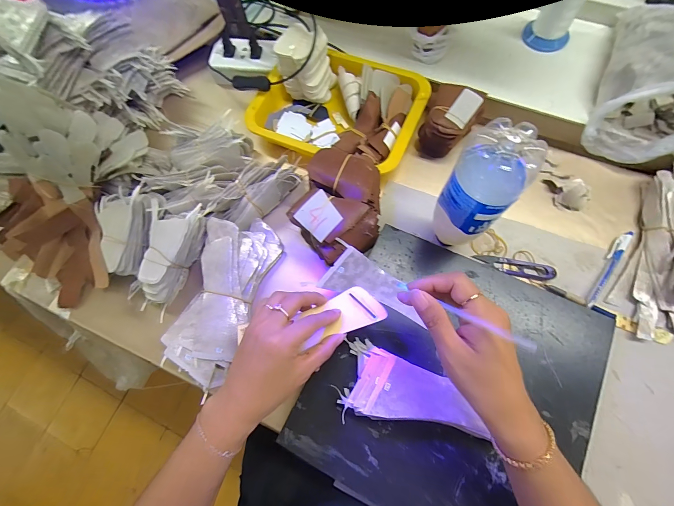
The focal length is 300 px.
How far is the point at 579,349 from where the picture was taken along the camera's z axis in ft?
1.17

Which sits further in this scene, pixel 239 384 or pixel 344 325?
pixel 344 325

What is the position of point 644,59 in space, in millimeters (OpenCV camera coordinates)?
(396, -250, 391)

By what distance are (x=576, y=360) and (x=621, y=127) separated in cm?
33.7

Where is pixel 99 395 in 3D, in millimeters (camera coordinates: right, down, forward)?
(-838, 503, 1070)

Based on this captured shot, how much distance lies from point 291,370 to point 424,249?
236 millimetres

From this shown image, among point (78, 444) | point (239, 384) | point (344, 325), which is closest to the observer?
point (239, 384)

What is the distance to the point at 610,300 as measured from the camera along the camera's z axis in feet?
1.28

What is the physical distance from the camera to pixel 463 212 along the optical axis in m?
0.31

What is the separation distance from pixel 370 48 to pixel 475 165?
37.6cm

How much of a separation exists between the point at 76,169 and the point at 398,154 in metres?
0.43

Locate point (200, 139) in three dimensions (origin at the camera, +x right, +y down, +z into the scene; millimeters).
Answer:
(-203, -169, 453)

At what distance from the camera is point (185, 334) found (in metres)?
0.38

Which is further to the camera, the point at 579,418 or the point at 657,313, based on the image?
the point at 657,313

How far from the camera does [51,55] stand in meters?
0.40

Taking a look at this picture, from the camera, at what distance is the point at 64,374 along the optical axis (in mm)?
1149

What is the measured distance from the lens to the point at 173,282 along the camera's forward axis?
0.41m

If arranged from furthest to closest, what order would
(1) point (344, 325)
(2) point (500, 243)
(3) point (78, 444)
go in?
(3) point (78, 444), (2) point (500, 243), (1) point (344, 325)

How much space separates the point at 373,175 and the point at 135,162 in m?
0.36

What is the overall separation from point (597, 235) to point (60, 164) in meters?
0.72

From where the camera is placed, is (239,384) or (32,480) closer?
(239,384)

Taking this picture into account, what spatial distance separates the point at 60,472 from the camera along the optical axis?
105.0 cm

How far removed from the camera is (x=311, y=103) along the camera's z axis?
0.52m
